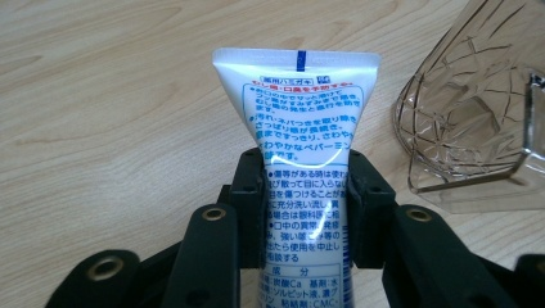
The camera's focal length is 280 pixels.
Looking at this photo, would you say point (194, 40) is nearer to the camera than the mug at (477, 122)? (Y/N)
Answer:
N
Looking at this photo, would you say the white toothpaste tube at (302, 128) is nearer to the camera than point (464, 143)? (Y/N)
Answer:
Y
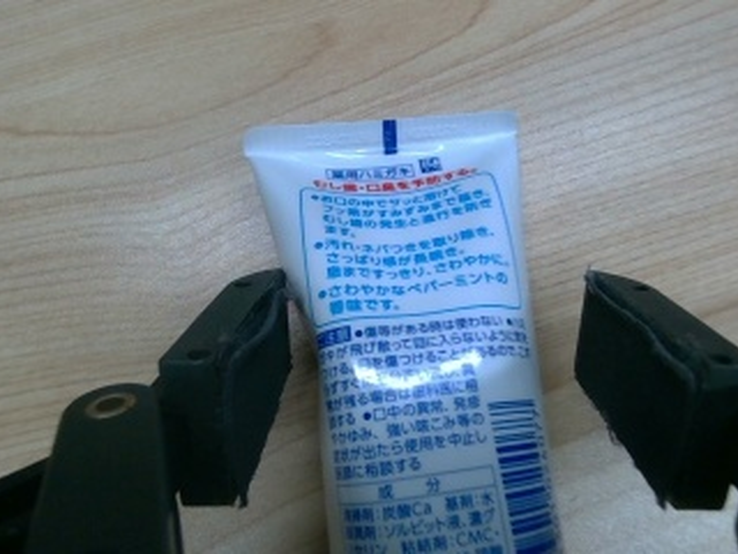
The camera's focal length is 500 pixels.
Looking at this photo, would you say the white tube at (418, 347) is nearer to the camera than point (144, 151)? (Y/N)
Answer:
Y
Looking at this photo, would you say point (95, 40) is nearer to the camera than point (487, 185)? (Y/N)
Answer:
N
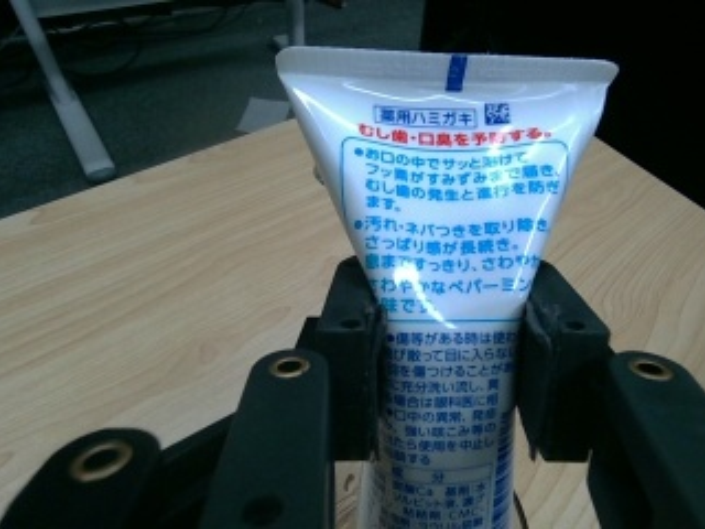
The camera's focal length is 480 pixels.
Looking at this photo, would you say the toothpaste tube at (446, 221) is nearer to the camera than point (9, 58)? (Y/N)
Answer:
Y
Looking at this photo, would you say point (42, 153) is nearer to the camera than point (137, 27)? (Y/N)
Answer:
Y
